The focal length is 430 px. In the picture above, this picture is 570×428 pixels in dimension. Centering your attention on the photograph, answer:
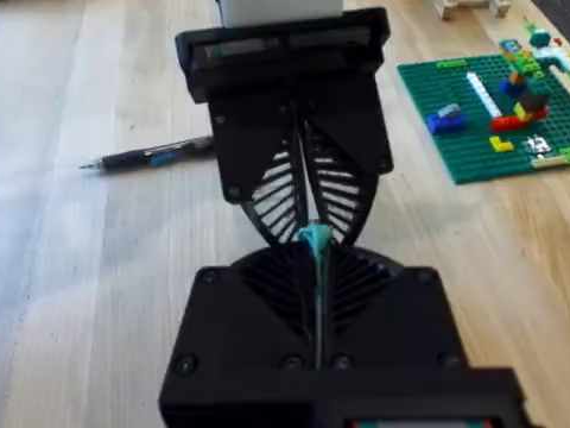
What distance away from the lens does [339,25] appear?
0.19 meters

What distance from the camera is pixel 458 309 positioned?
0.973ft

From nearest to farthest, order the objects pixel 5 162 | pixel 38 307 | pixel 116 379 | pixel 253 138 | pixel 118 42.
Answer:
pixel 253 138 → pixel 116 379 → pixel 38 307 → pixel 5 162 → pixel 118 42

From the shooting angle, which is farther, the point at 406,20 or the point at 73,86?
the point at 406,20

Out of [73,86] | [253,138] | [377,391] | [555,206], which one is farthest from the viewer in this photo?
[73,86]

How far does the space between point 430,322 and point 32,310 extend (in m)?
0.28

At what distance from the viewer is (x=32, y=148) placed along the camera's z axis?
394 millimetres

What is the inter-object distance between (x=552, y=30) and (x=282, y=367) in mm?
555

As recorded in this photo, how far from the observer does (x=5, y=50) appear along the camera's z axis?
0.48m

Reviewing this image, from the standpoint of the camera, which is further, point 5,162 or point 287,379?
point 5,162

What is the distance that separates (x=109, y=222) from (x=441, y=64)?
0.35m

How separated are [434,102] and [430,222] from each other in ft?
0.47

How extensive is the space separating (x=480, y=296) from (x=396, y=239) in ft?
0.24

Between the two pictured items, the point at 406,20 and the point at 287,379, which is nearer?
the point at 287,379

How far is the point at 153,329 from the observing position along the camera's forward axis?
29.6cm

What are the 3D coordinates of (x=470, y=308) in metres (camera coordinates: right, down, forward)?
(0.130, 0.066, 0.297)

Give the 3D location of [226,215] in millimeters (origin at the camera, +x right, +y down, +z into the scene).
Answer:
(-46, 1, 348)

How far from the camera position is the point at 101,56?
46.8cm

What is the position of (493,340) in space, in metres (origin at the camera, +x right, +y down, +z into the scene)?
(0.140, 0.085, 0.284)

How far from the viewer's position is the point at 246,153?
0.21 m

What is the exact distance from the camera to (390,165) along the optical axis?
213 mm

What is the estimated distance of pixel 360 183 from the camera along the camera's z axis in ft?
0.72

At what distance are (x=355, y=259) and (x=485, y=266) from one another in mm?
197
